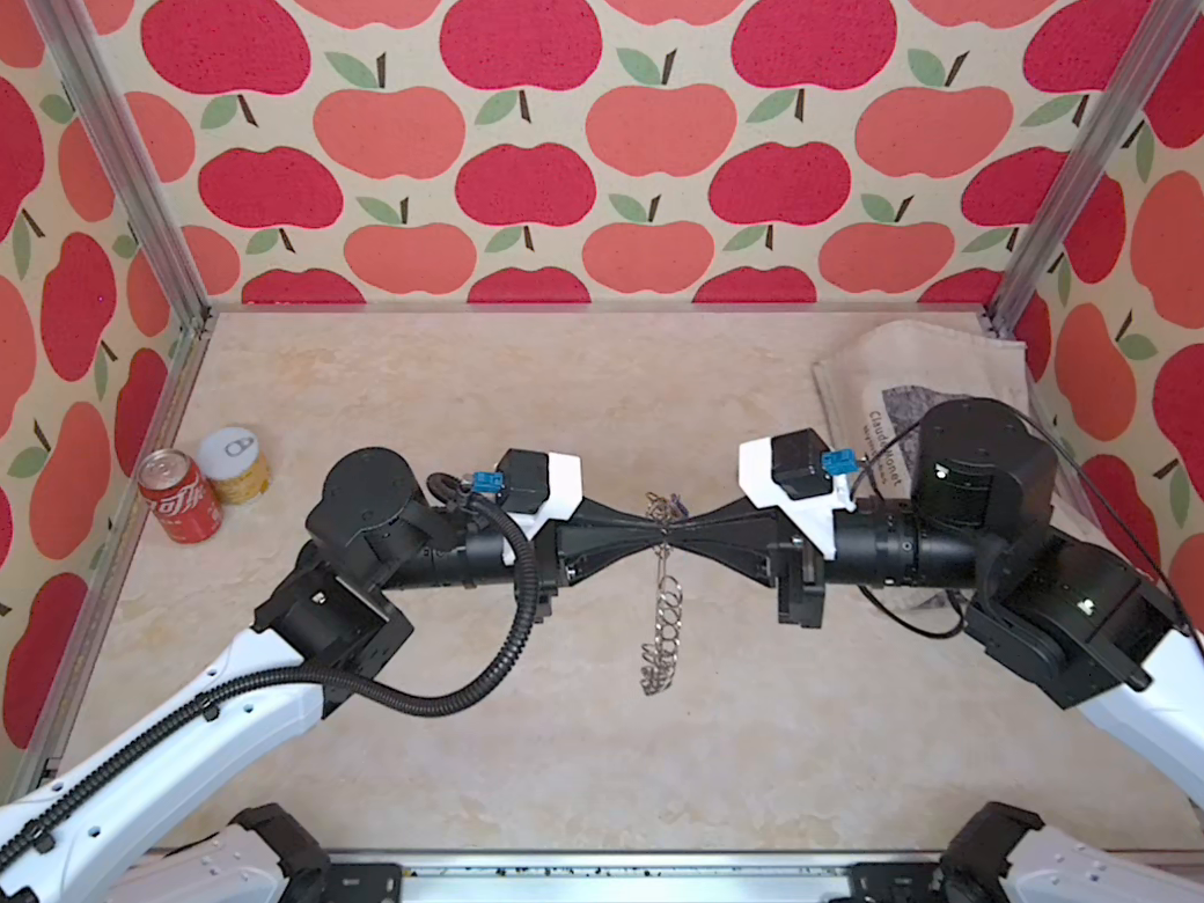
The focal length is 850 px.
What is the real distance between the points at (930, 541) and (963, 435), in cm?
7.8
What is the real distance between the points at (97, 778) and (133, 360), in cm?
79.0
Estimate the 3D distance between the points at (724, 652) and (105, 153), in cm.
94.8
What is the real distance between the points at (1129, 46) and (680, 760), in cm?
93.0
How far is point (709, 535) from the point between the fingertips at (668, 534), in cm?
3.5
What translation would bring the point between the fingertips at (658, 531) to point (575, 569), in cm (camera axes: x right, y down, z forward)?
-5.7, 2.8, 0.8
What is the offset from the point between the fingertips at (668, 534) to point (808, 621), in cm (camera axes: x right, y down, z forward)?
8.5, 5.0, -3.7
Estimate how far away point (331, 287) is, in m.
1.26
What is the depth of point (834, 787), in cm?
81.7
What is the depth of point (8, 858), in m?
0.41
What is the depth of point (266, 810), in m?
0.69
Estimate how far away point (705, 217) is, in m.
1.18
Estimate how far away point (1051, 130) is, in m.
1.05
